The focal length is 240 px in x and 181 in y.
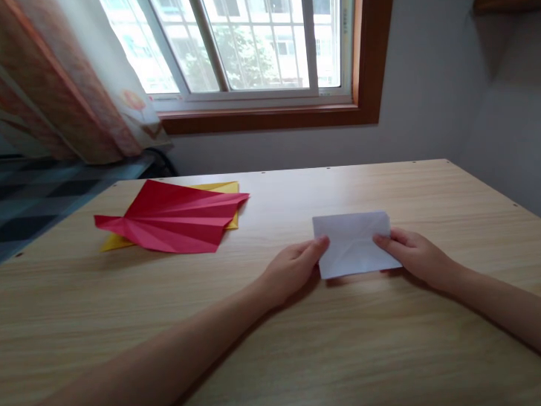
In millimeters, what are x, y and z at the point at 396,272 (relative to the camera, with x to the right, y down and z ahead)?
(174, 132, 315)

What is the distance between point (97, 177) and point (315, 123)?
0.859m

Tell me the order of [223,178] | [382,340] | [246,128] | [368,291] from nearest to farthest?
[382,340] < [368,291] < [223,178] < [246,128]

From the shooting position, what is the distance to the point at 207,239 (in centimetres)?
45.3

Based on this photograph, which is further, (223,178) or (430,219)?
(223,178)

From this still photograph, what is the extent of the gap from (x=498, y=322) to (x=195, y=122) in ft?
3.922

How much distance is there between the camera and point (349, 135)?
3.533 ft

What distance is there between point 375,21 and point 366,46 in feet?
0.328

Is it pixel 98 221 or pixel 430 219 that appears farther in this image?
pixel 98 221

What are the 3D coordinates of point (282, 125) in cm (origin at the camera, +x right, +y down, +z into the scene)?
(5.2, -47.9, 109.0)

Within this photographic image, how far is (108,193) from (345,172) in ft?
1.833

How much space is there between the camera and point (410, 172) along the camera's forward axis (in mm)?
541

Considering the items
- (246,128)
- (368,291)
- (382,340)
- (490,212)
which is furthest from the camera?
(246,128)

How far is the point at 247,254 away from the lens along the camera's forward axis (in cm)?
41.7

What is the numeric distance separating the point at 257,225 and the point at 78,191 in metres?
0.702

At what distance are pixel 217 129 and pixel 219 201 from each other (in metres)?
0.727

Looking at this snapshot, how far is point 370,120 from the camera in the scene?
3.277ft

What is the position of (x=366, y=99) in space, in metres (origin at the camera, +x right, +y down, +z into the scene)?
(0.407, -0.602, 0.923)

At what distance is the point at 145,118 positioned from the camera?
3.353 feet

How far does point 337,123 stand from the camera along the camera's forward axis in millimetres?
1047

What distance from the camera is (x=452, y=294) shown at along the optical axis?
25.3cm

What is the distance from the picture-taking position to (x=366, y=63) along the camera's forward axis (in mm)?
808

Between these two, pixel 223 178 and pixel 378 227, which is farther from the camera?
pixel 223 178
